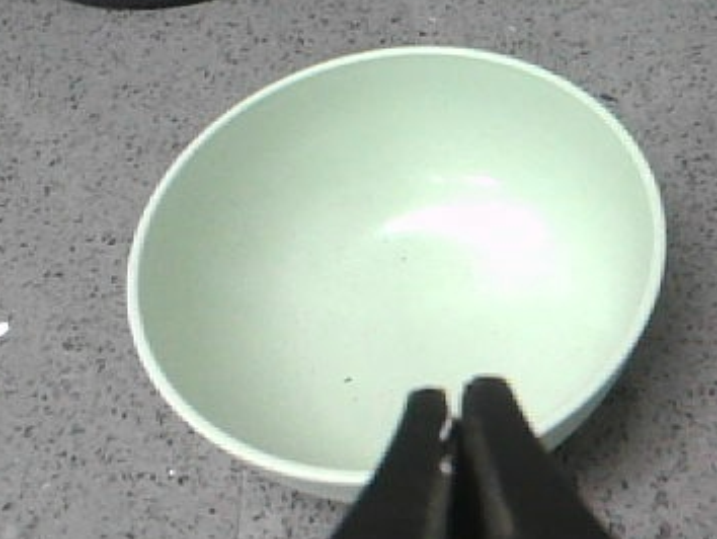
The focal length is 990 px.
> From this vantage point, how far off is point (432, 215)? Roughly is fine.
That's 31 cm.
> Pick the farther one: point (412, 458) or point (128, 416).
Point (128, 416) is further.
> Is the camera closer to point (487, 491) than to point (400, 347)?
Yes.
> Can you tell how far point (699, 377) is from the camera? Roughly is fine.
The depth is 28 cm.
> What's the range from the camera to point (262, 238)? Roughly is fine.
Somewhere near 30 cm.
